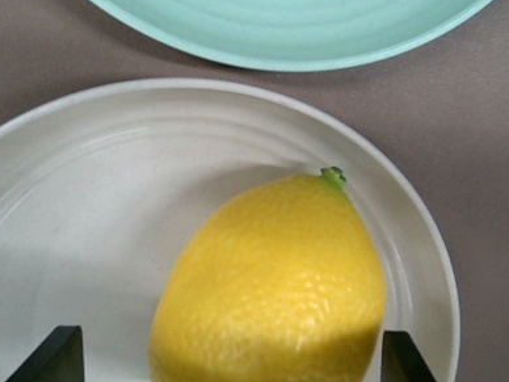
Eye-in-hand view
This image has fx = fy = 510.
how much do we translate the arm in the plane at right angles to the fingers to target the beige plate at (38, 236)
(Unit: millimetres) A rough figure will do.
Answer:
left 67 and up 36
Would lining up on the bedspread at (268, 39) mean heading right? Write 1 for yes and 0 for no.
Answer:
Bedspread not found
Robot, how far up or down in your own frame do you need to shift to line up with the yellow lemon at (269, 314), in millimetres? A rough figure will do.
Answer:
up 26
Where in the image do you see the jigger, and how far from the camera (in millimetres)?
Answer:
Not visible
